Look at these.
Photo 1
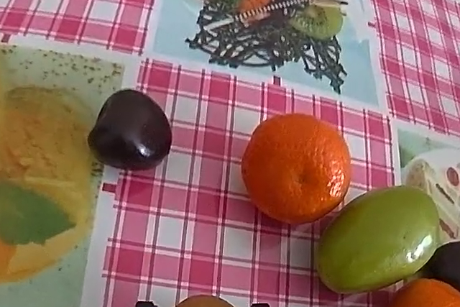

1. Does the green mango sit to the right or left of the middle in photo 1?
Right.
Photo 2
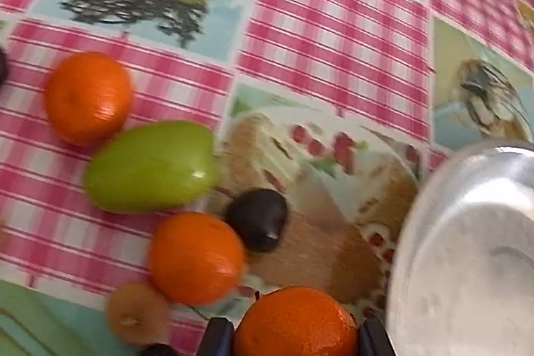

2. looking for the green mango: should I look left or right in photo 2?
Left.
